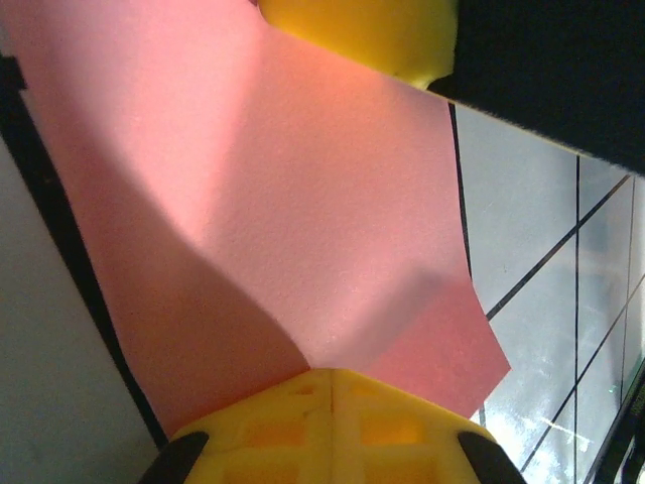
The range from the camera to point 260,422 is 71 millimetres.
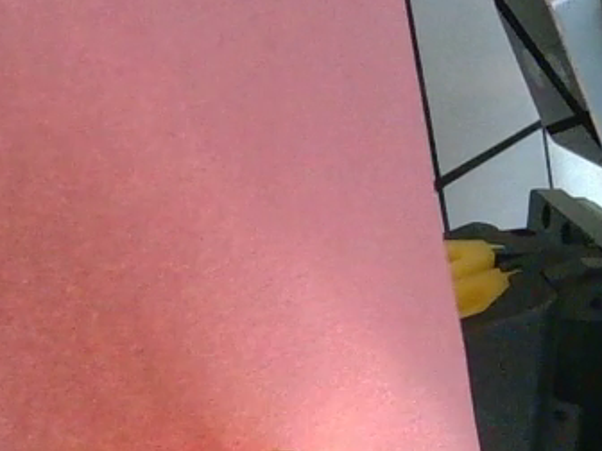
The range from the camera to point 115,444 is 134 millimetres.
